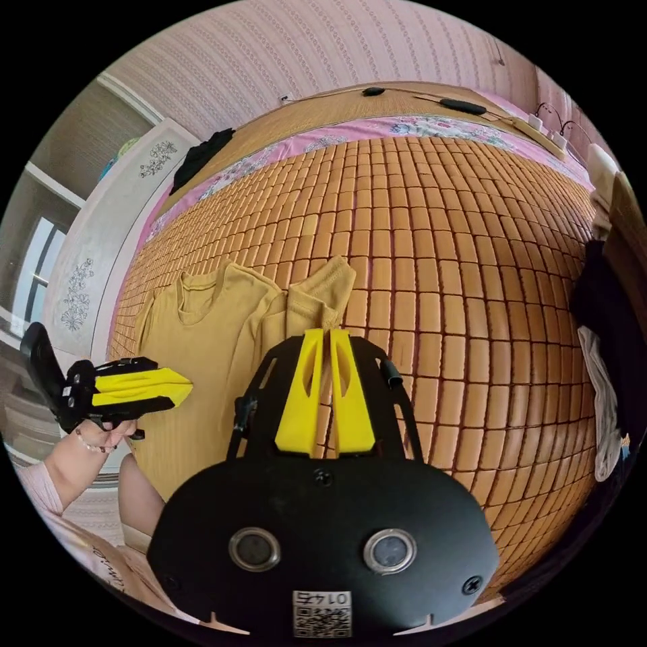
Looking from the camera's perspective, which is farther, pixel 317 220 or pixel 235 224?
pixel 235 224

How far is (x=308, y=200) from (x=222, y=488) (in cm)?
29.9

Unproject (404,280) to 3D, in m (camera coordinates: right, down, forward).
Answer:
(0.071, -0.047, 0.160)

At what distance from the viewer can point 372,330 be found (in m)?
0.160

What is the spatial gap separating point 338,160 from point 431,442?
1.285 feet

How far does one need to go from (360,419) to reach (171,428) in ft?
1.123

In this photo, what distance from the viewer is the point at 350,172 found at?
0.219m

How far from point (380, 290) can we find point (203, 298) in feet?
0.859

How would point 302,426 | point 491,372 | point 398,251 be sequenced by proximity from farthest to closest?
point 398,251 > point 491,372 > point 302,426

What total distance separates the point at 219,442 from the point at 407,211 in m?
0.349

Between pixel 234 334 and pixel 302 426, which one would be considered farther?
pixel 234 334

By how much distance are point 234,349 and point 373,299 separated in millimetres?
166

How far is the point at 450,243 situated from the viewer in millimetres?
151

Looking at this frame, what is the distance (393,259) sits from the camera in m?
0.169

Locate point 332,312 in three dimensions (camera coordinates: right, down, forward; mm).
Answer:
(6, -17, 167)

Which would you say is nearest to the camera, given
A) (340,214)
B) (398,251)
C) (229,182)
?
(398,251)

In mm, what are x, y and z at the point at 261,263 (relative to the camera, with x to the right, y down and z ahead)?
(-84, -88, 227)

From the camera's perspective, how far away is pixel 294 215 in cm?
22.8

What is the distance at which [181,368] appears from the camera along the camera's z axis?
24.5 cm

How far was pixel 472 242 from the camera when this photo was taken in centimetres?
14.2

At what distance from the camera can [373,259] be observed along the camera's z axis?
17.5cm

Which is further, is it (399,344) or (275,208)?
(275,208)

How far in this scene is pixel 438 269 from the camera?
0.494 feet
